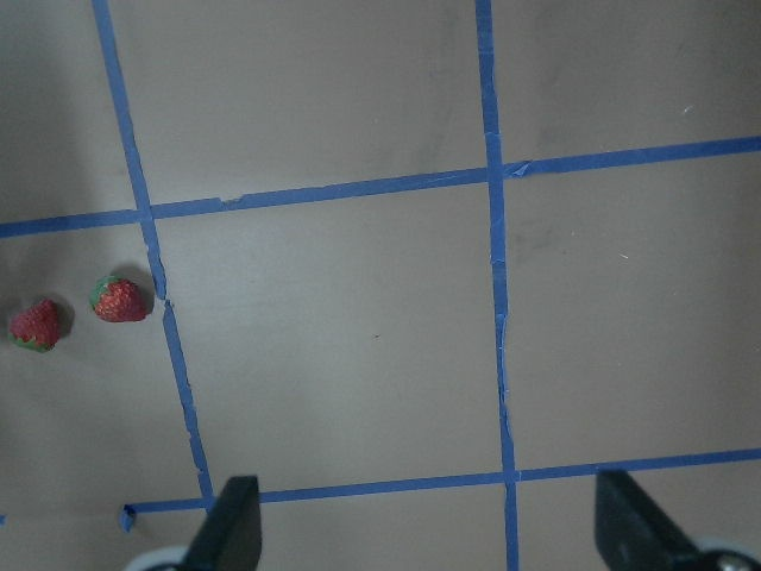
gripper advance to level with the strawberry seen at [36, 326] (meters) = 0.22
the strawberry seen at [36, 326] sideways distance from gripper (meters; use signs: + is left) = +0.25
